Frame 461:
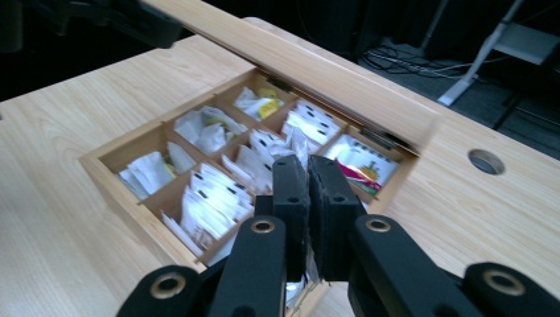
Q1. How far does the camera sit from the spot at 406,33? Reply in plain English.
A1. It's roughly 2.090m from the lens.

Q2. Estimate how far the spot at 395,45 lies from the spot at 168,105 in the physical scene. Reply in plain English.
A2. About 2.099m, straight-line.

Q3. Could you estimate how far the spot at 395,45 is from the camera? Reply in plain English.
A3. I'd estimate 2.100m.

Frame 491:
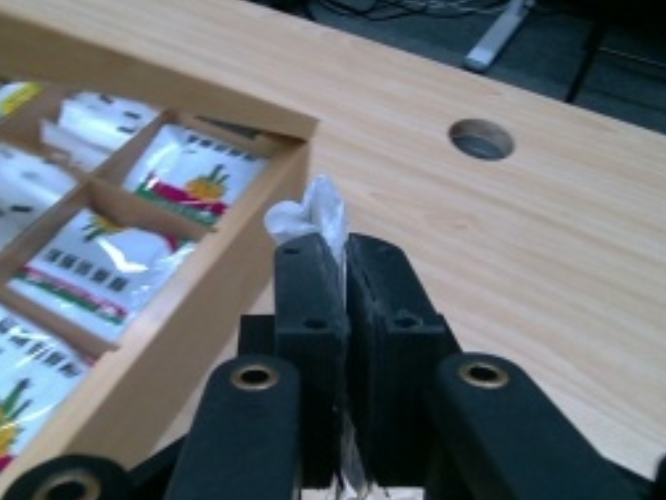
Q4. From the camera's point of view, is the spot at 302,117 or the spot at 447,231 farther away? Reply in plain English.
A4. The spot at 447,231.

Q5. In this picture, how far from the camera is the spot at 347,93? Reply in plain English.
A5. Close to 0.463m.

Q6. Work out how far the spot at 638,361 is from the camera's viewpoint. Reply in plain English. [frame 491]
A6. Estimated at 0.326m.

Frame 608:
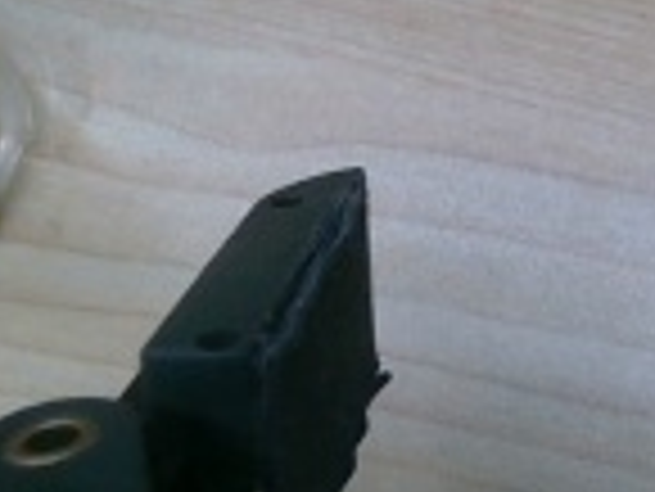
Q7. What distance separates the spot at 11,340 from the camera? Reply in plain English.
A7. It's roughly 0.142m from the lens.

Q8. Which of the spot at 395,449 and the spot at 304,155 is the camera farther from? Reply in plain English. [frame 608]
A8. Probably the spot at 304,155.

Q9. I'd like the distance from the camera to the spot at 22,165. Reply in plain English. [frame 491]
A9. Maybe 0.265m.

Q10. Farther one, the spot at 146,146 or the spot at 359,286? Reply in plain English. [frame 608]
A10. The spot at 146,146, by depth.

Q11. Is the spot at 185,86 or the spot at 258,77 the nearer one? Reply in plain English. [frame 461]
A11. the spot at 258,77

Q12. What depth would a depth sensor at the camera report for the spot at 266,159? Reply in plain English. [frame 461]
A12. Depth: 0.272m.

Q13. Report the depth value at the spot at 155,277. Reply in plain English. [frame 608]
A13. That's 0.142m.

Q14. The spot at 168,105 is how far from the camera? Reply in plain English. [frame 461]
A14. Close to 0.424m.

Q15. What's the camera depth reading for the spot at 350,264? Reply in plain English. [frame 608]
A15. The spot at 350,264 sits about 0.091m away.

